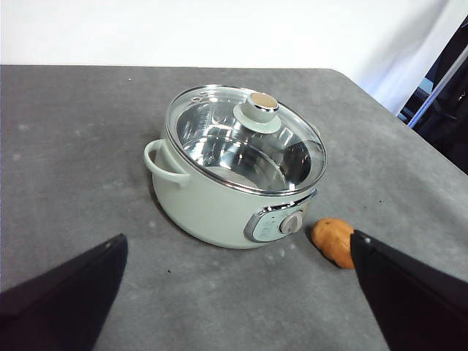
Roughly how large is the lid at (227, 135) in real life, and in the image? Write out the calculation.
Real size ~ 23.4 cm
Edge pixels: (166, 119), (325, 161)
Apparent size = sqrt((325 - 166)**2 + (161 - 119)**2) = 164 px
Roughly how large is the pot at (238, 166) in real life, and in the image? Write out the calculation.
Real size ~ 21.6 cm
Edge pixels: (163, 131), (309, 204)
Apparent size = sqrt((309 - 163)**2 + (204 - 131)**2) = 163 px
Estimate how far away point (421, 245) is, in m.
0.625
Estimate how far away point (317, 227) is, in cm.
53.7
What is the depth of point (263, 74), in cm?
96.6
